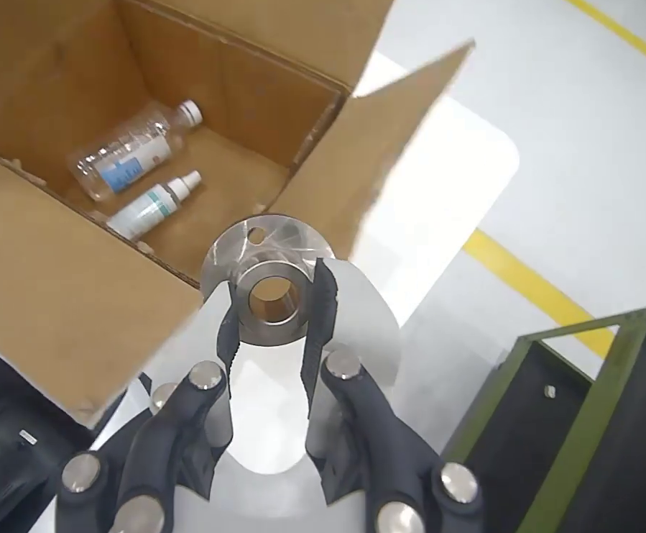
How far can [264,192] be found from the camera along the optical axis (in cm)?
47.6

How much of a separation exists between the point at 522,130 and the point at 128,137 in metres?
1.493

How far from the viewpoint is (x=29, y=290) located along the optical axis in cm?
20.7

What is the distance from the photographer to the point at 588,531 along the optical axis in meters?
0.569

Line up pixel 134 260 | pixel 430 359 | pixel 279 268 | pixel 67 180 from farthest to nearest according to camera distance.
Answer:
pixel 430 359 → pixel 67 180 → pixel 134 260 → pixel 279 268

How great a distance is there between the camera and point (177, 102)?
0.472 metres

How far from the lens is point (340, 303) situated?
0.344 feet

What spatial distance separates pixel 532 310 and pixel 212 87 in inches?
46.64

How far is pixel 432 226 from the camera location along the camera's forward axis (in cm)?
50.0

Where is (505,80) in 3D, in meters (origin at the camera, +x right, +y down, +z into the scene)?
(0.749, -0.766, 1.524)

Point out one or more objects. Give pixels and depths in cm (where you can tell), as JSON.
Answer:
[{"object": "green rack", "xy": [591, 383]}, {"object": "round metal flange", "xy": [261, 239], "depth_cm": 13.6}]

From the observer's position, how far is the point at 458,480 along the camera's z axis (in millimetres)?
68

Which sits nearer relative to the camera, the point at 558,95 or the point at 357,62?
the point at 357,62

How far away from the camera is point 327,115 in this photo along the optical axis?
0.340m

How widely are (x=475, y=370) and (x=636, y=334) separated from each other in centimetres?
48.4

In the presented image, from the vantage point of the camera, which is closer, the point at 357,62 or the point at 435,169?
the point at 357,62

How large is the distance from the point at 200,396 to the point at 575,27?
2345 mm

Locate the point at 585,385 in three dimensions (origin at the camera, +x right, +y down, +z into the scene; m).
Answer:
(0.703, 0.317, 0.956)
